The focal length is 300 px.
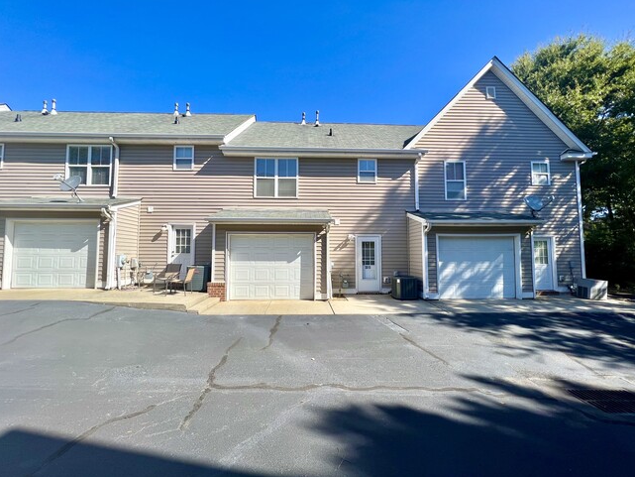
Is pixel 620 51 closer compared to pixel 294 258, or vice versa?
pixel 294 258

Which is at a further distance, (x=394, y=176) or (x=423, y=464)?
(x=394, y=176)

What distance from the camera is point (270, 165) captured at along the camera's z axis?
11997 mm

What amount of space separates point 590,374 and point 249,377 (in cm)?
506

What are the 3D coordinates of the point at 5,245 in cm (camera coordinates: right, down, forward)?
(-1011, 22, 975)

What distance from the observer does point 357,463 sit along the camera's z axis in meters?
2.48

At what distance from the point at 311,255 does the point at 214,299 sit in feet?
11.4

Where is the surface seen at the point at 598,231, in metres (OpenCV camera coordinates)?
(13.85, -0.34, 14.97)

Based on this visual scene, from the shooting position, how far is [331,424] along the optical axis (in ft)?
10.0

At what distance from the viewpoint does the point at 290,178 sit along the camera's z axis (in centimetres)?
1200

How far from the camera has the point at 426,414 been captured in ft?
10.8

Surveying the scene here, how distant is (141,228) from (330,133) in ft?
28.9

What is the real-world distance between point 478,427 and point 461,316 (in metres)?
5.55

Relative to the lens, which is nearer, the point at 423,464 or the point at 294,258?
the point at 423,464

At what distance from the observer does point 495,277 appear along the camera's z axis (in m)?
11.0

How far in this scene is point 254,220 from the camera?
989cm

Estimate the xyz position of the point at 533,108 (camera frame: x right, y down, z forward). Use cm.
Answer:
(890, -535, 1255)

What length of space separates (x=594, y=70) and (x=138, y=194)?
2546 centimetres

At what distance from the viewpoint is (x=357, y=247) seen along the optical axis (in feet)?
38.7

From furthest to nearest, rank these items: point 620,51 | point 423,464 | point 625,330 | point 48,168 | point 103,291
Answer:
point 620,51
point 48,168
point 103,291
point 625,330
point 423,464

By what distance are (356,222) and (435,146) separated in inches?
180

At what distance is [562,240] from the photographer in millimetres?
12188

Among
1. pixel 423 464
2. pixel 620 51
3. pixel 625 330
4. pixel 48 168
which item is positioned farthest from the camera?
pixel 620 51
